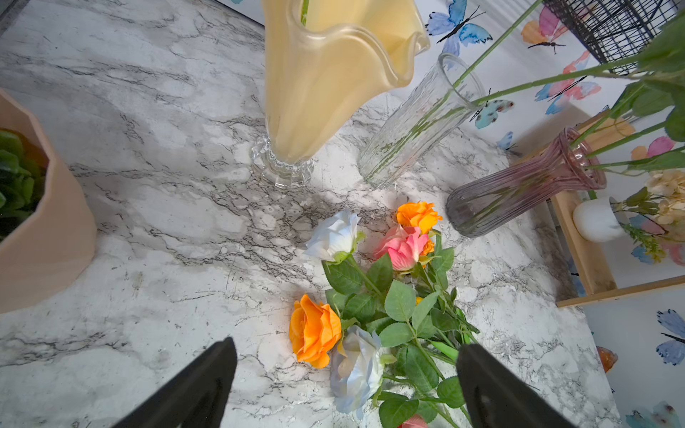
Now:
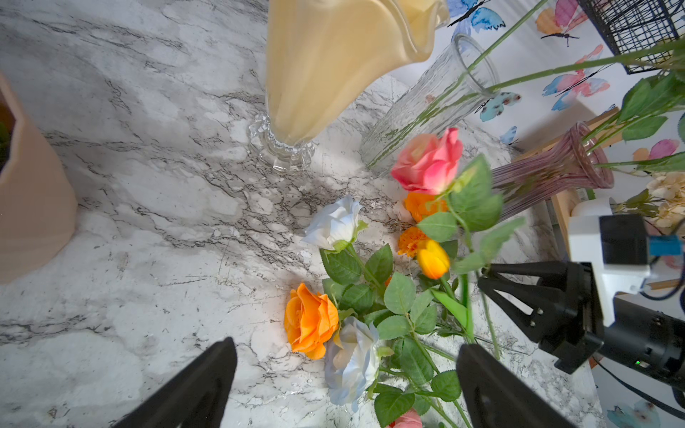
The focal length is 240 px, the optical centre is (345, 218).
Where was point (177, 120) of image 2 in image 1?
[185, 147]
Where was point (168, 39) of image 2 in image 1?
[176, 73]
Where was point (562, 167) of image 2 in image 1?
[554, 171]
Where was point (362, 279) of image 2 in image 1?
[364, 289]
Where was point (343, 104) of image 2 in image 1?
[335, 126]
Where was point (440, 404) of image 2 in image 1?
[447, 411]
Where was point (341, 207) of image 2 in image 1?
[339, 220]
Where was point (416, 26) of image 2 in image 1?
[396, 56]
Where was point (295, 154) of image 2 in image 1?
[295, 172]
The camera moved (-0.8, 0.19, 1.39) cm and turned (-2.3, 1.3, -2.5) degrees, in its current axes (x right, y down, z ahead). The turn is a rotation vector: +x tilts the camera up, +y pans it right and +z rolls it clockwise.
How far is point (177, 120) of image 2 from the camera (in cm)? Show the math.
Same point in image 1: (185, 147)
Lens distortion: small
Corrected for the turn = (185, 147) rotated by (2.3, -1.3, 2.5) degrees = (178, 128)
Parallax in y = 128 - 120 = 8 px, too small to triangulate
Estimated depth ~ 27.5 cm
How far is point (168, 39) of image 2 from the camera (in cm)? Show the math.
Same point in image 1: (176, 73)
Lens distortion: small, but non-square pixels can throw off triangulation
Estimated depth ~ 29.8 cm
